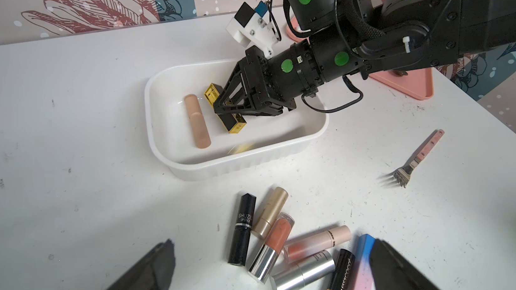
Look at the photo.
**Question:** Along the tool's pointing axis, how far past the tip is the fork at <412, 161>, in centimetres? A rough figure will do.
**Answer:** roughly 25 centimetres

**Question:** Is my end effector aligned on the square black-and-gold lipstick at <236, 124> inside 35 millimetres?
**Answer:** no

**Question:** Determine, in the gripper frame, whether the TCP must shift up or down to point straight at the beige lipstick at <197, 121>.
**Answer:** down

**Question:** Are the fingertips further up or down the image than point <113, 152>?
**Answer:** down

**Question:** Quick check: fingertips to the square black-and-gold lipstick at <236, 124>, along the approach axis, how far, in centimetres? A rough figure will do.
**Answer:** roughly 21 centimetres

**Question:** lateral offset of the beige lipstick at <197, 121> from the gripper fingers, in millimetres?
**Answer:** 113 millimetres left

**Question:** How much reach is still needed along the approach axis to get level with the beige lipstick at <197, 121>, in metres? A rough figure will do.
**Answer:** roughly 0.23 metres

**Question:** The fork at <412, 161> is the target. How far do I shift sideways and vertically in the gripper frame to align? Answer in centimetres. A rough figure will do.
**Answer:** 25 centimetres right / 13 centimetres down

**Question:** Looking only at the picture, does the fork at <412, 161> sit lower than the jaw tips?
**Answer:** no

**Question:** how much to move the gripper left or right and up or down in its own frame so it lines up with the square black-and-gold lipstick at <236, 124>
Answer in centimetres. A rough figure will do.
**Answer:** 5 centimetres left / 4 centimetres down

